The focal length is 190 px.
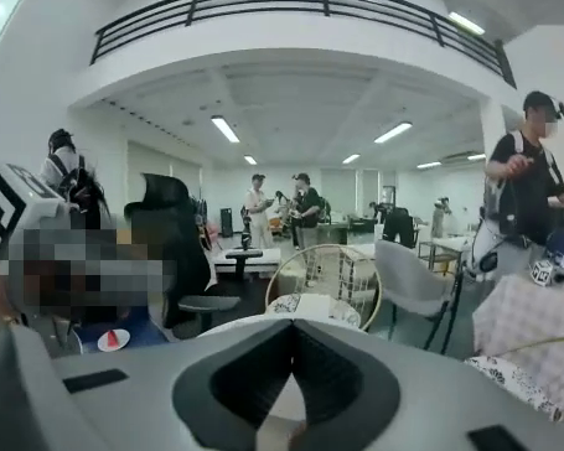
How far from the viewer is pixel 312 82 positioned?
2162 mm

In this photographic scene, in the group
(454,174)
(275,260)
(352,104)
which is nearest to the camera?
(275,260)

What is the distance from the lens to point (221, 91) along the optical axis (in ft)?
7.179

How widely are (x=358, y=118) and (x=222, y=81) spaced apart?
7.827 ft

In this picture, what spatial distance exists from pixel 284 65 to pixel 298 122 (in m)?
1.698

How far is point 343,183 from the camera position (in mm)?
5304

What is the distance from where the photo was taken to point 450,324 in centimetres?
76.8

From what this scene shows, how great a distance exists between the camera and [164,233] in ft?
2.813

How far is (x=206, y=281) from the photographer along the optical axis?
3.746ft

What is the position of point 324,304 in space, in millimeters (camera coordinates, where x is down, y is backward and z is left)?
(343, -762, -180)

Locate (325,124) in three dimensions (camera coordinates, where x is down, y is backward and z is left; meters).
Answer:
(-2.102, -3.554, -0.873)

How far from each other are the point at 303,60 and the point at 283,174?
3.973 meters

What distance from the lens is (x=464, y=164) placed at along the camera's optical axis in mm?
3826

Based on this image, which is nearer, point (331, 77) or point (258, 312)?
point (258, 312)

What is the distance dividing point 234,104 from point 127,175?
2.222 metres

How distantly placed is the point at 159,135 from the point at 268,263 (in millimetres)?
3855

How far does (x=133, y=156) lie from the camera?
2882mm

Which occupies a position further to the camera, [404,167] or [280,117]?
[404,167]

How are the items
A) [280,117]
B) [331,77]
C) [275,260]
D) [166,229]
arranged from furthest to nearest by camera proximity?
1. [280,117]
2. [331,77]
3. [275,260]
4. [166,229]

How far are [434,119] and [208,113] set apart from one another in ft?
13.742

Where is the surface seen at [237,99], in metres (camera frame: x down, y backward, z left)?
(-1.953, -2.594, 0.716)

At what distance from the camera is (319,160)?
5.319 metres

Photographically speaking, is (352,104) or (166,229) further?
(352,104)
